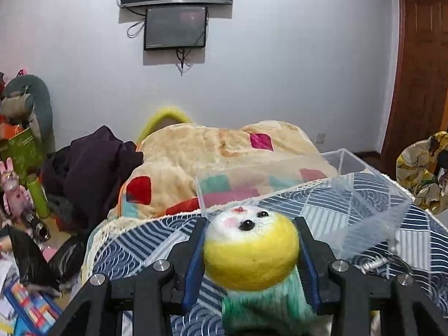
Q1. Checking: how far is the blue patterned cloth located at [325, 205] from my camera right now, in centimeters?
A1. 35.3 centimeters

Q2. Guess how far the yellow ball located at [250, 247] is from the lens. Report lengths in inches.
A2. 3.4 inches

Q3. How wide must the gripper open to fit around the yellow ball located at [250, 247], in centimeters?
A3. 4.2 centimeters

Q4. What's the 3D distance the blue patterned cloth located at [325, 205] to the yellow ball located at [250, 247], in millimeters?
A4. 294 millimeters

